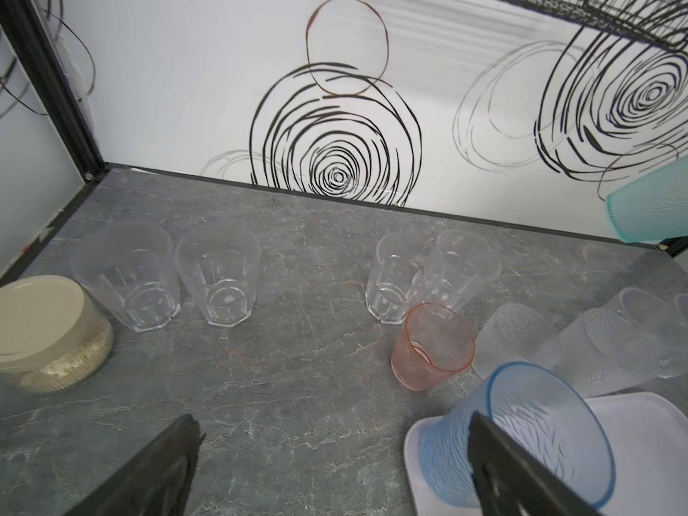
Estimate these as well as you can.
- How far does the camera sit from the tray at 661,446? Answer in centimetres. Digits only.
= 35.5
- How far does the camera sit from point 269,103? Answer in centimetres. Digits only.
= 47.2
- How far does the camera sit from point 293,258? Answer in centimetres. Digits only.
= 43.0
- How far does the camera sit from point 61,120? Answer in centimetres. Digits only.
= 43.5
- How far does the camera sit from point 512,58? Answer in centimetres. Digits only.
= 43.7
- How far does the camera sit from point 38,271? Answer in centimetres. Digits only.
= 33.7
- Tell me how far into the scene point 23,285 sits, measured from the camera. Answer in centimetres. Digits only.
= 24.9
